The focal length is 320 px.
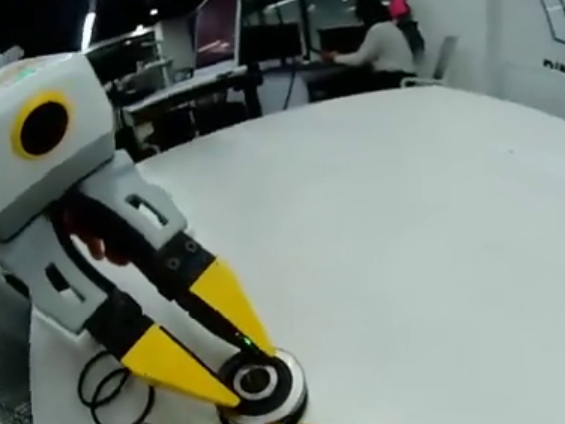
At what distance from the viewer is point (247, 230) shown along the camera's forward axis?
0.266 metres

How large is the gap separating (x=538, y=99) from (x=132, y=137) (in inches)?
151.41

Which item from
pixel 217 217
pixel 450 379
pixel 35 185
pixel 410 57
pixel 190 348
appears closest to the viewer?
pixel 35 185

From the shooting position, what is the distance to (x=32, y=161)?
0.091m

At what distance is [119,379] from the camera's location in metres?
0.150

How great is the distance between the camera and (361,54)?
189.7 cm

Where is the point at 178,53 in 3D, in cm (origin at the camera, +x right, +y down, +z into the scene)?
(-166.1, -262.6, 450.8)

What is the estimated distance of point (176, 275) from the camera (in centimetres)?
12.7

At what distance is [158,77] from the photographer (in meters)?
3.723

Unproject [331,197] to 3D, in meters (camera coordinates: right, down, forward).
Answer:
(0.045, -0.014, 0.296)

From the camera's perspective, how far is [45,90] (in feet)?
0.278

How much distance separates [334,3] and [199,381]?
4.228 m

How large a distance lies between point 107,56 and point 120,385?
4.282m

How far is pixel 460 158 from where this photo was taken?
14.06 inches

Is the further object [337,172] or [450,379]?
[337,172]

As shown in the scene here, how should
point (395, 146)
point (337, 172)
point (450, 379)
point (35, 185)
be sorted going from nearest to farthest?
point (35, 185) < point (450, 379) < point (337, 172) < point (395, 146)

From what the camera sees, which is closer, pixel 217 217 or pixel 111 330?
pixel 111 330

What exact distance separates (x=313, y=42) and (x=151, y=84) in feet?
6.941

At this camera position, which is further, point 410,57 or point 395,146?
point 410,57

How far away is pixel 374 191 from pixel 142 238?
22.5 cm

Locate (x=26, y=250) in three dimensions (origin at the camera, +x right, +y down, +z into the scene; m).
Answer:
(-0.111, 0.010, 0.104)

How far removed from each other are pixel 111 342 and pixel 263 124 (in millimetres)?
557

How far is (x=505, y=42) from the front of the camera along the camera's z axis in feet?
5.318
